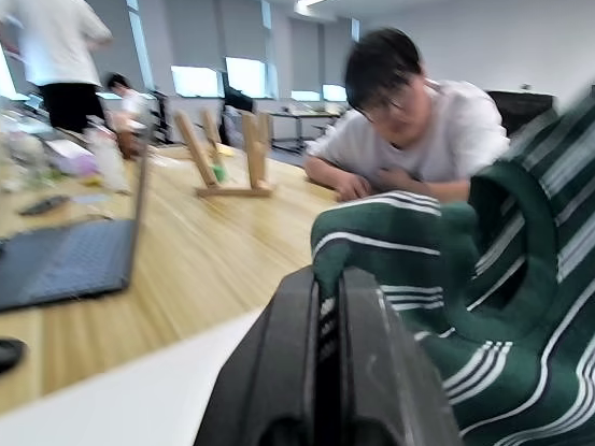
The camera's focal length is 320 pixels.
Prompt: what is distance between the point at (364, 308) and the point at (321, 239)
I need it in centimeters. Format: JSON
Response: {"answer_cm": 3.3}

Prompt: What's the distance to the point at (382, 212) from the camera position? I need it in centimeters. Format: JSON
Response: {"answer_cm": 10.9}

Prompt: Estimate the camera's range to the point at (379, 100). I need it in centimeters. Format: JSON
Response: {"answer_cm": 76.1}

